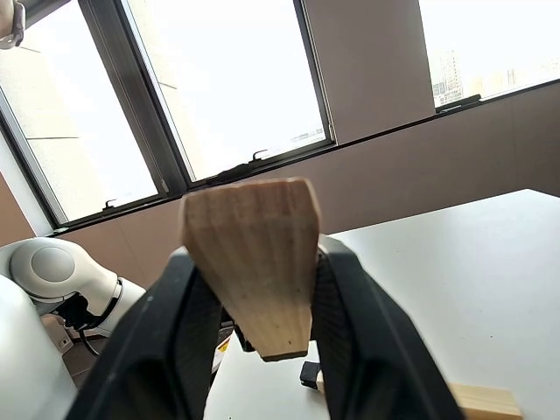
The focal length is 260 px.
Tell me how far it is between the spot at pixel (305, 30) and the spot at pixel (49, 297). Report lengths in millimetres.

The real-world distance between the spot at pixel (305, 30) and the spot at pixel (49, 297) is approximately 1469 millimeters.

Now determine: the spot at pixel (198, 398) or the spot at pixel (29, 253), which is farther from the camera?

When the spot at pixel (198, 398) and the spot at pixel (29, 253) are compared by camera distance, the farther is the spot at pixel (29, 253).

Which is closer to where the photo was taken from, the spot at pixel (491, 66) or the spot at pixel (448, 323)?

Comparing the spot at pixel (491, 66) and the spot at pixel (448, 323), the smaller distance from the camera belongs to the spot at pixel (448, 323).

Along the viewing direction, how far away is the spot at pixel (305, 30), in millimetres?

The spot at pixel (305, 30) lies at roughly 1268 millimeters from the camera.

Which of these is closer to the viewer: the spot at pixel (49, 297) or the spot at pixel (530, 241)?

Looking at the spot at pixel (49, 297) and the spot at pixel (530, 241), the camera sits closer to the spot at pixel (49, 297).

how far apart the spot at pixel (198, 398) and the spot at pixel (530, 241)
Report lengths in millimetres.

Taking depth into account, the spot at pixel (198, 398) and the spot at pixel (530, 241) are 682 millimeters apart.

